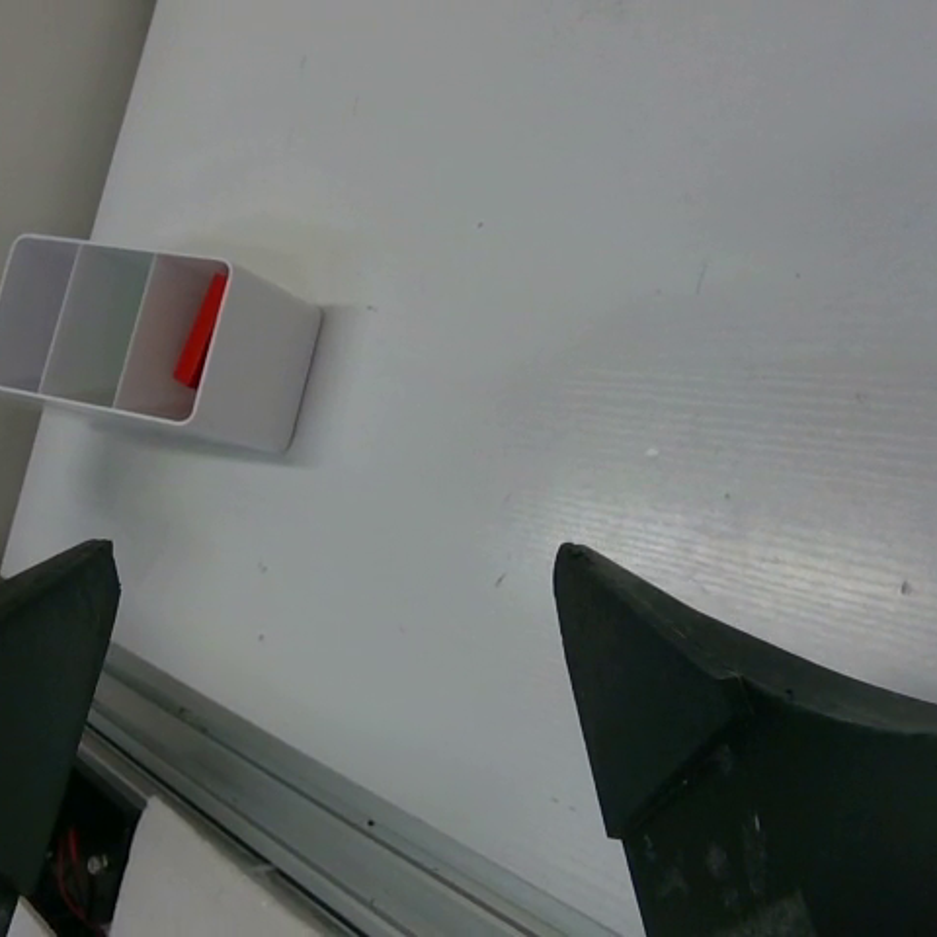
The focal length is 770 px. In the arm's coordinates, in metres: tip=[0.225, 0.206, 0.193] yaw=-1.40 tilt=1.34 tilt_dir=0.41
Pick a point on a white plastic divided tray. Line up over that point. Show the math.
White plastic divided tray: pixel (92, 321)
Where the gripper would land: (712, 647)
Gap right in the image ≈ -0.287 m
Gap up in the image ≈ 0.206 m
Image right, in the arm's axes = (cos(yaw), sin(yaw)) = (cos(-1.40), sin(-1.40)) = (0.170, -0.985)
Image up, in the arm's axes = (-sin(yaw), cos(yaw)) = (0.985, 0.170)
Move = gap right × image right + gap up × image up = -0.287 × (0.170, -0.985) + 0.206 × (0.985, 0.170) = (0.154, 0.318) m
Goal = tip + move = (0.225, 0.206) + (0.154, 0.318) = (0.379, 0.524) m
Distance to move = √(0.154² + 0.318²) = 0.353 m
Lined up already (within 0.02 m)? 0.353 ≥ 0.02, so no
